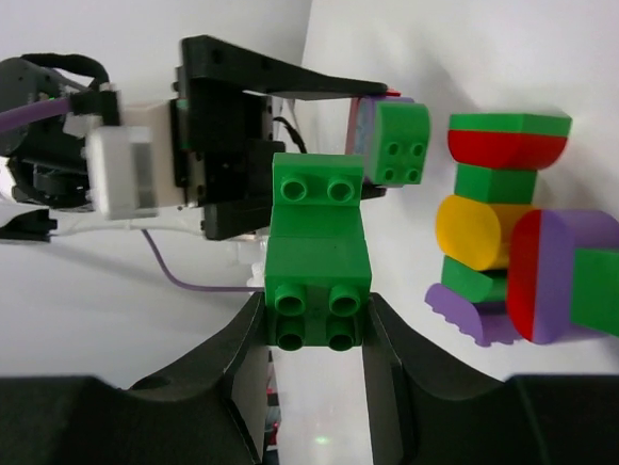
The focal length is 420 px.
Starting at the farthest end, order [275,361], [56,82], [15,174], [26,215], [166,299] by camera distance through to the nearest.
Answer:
[166,299] > [275,361] > [26,215] > [15,174] > [56,82]

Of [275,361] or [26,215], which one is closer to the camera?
[26,215]

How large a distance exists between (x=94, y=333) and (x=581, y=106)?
1438 millimetres

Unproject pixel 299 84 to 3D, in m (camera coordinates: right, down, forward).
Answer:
(-0.006, -0.089, 0.254)

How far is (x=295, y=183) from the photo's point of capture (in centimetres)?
14.5

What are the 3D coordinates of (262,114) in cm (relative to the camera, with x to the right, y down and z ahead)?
(-3.3, -8.4, 30.4)

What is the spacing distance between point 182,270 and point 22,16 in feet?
2.28

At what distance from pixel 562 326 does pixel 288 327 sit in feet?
0.41

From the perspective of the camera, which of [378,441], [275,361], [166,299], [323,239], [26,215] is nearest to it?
[378,441]

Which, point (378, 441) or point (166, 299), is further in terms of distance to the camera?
point (166, 299)

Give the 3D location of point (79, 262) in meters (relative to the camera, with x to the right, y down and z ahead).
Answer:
(-0.613, 0.081, 1.131)

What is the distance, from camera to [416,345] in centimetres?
9.5

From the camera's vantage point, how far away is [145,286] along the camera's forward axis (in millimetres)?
1251

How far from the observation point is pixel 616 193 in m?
0.18

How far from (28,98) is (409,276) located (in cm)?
29.8

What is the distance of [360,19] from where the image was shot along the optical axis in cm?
47.5

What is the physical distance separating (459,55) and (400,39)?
0.344 feet

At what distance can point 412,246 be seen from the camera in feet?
1.19

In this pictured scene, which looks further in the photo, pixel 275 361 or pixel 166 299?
pixel 166 299

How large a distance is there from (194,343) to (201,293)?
271 mm

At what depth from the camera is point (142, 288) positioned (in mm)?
1250

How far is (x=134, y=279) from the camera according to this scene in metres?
1.22

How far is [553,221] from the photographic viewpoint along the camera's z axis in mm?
180
